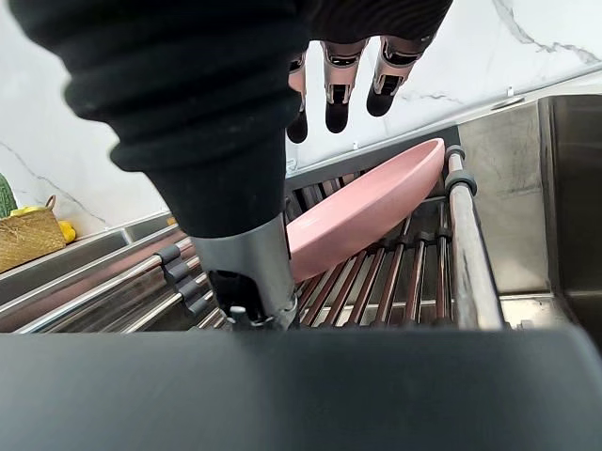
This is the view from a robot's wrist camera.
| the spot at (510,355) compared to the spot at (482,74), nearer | spot at (510,355) |
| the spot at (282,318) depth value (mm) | 78 |
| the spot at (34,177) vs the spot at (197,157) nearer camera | spot at (197,157) |
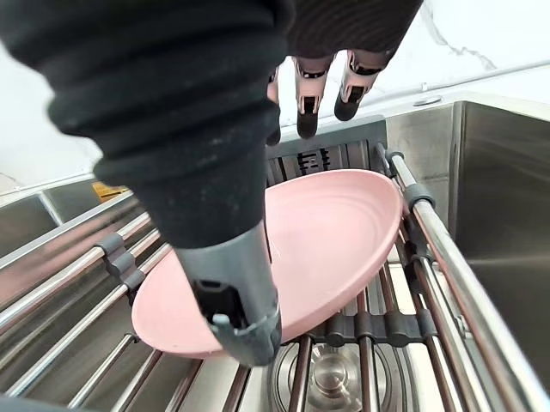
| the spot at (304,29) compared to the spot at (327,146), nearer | spot at (304,29) |
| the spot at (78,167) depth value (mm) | 661 |
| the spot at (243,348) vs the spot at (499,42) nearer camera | spot at (243,348) |
